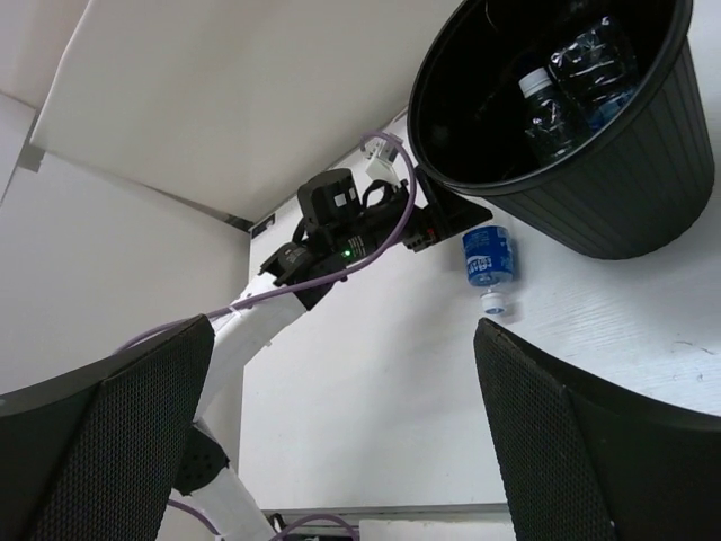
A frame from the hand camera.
Q: How far off is the surface at (163, 189) from the surface at (54, 429) in cm?
A: roughly 112.6 centimeters
Q: Distance from camera to the surface at (44, 129): does it exceed 200 centimeters?
A: no
Q: Along the viewing direction, how far away is the surface at (638, 67) in cm?
A: About 42.0 centimeters.
